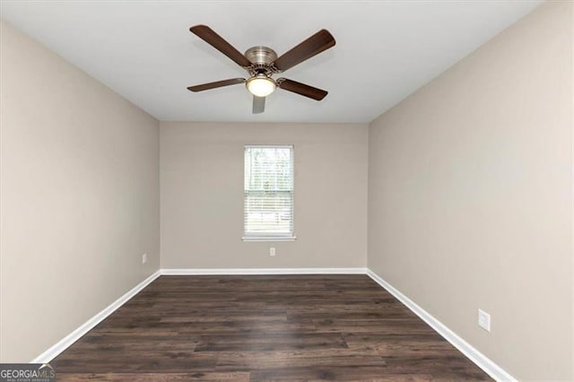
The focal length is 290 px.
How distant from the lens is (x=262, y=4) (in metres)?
1.66

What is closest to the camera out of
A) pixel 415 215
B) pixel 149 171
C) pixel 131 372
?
pixel 131 372

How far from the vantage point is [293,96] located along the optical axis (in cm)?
324

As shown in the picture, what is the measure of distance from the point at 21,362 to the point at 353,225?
3905 mm

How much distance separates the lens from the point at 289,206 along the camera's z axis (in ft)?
14.9

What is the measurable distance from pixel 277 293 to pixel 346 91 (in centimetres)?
252

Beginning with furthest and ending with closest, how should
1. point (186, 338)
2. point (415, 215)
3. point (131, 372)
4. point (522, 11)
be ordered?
point (415, 215) → point (186, 338) → point (131, 372) → point (522, 11)

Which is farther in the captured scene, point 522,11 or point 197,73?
point 197,73

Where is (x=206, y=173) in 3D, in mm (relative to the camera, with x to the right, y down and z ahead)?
(-1229, -268, 4418)

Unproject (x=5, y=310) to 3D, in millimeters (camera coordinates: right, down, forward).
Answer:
(-1799, 766, 1847)

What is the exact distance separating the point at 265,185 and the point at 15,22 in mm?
3181

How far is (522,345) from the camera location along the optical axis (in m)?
1.81

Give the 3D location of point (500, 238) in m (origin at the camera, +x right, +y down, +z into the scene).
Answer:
(1.46, 0.32, 1.97)

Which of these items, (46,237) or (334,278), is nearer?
(46,237)

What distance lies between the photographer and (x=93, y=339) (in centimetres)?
249

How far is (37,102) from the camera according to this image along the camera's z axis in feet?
6.82

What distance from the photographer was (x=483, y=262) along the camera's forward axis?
2123 mm

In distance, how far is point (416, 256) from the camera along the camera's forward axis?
3070mm

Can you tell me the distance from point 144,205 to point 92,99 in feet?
5.13

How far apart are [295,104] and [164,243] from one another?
9.32ft

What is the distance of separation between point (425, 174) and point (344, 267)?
85.6 inches

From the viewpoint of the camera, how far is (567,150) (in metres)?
1.53

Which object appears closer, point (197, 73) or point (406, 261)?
point (197, 73)
